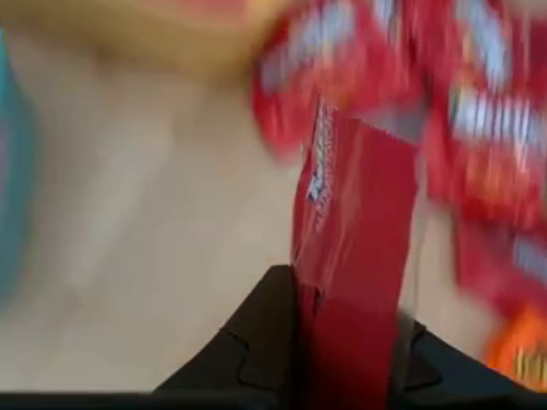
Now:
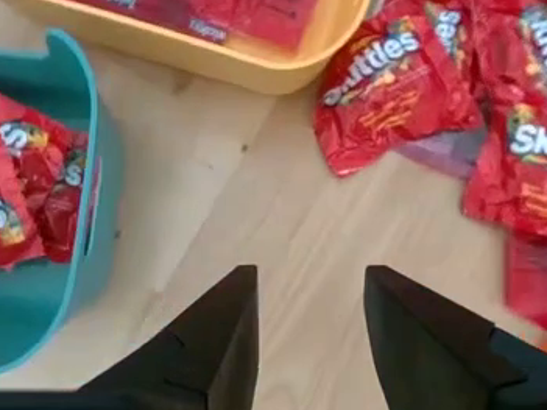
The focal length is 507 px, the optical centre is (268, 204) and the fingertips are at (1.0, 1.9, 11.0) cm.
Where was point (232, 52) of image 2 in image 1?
[159, 9]
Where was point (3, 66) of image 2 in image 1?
out of view
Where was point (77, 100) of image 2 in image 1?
out of view
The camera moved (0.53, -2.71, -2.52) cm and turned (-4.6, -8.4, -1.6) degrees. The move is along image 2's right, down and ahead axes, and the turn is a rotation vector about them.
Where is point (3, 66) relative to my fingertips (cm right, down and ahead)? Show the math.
Same point in image 1: out of view, so can't triangulate
Depth by eye ≈ 24.8 cm
Right of the camera = (x − centre x) × depth / focal length = (3 − 268) × 24.8 / 507 = -13.0 cm
Down from the camera = (y − centre y) × depth / focal length = (66 − 204) × 24.8 / 507 = -6.8 cm
From the fingertips = (right, down, depth) − fingertips = (-13.0, -6.8, 24.8) − (1.0, 1.9, 11.0) = (-14.0, -8.7, 13.8) cm
Between the fingers? no
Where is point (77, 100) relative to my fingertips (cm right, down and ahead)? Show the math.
Same point in image 1: out of view, so can't triangulate
Depth by eye ≈ 27.1 cm
Right of the camera = (x − centre x) × depth / focal length = (77 − 268) × 27.1 / 507 = -10.2 cm
Down from the camera = (y − centre y) × depth / focal length = (100 − 204) × 27.1 / 507 = -5.6 cm
From the fingertips = (right, down, depth) − fingertips = (-10.2, -5.6, 27.1) − (1.0, 1.9, 11.0) = (-11.2, -7.5, 16.1) cm
Between the fingers? no
